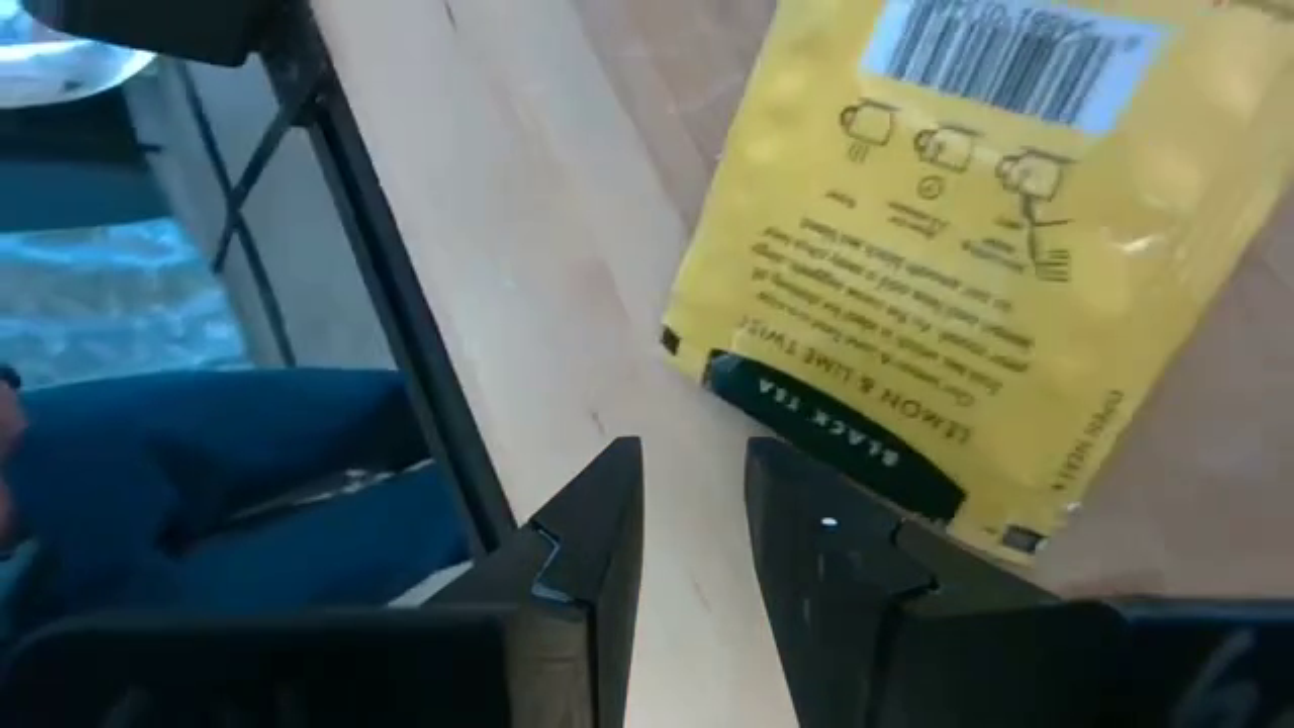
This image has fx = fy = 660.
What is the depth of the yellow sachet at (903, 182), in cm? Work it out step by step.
Physical size ≈ 6.3 cm
Edges: (738, 117), (1206, 302)
Size in pixels = √((1206 − 738)² + (302 − 117)²) = 503 px
Distance from the camera = focal length × physical size / size in pixels = 660 × 6.3 / 503 = 8.3 cm
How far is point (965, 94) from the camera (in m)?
0.082
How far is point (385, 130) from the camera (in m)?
0.153
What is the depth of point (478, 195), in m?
0.138
